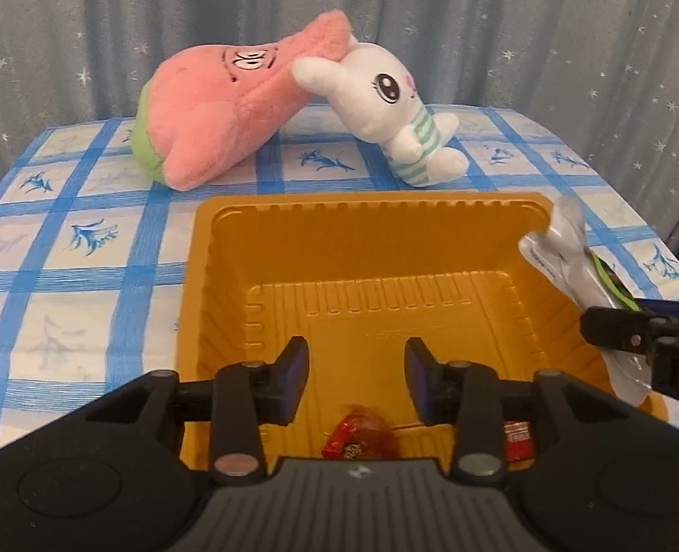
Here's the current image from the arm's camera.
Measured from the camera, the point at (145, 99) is 34 centimeters away.
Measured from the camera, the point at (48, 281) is 29 centimeters away.
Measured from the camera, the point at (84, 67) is 47 centimeters away.
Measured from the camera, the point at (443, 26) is 51 centimeters away.
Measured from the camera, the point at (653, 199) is 88 centimeters away.
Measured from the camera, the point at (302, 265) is 30 centimeters away.
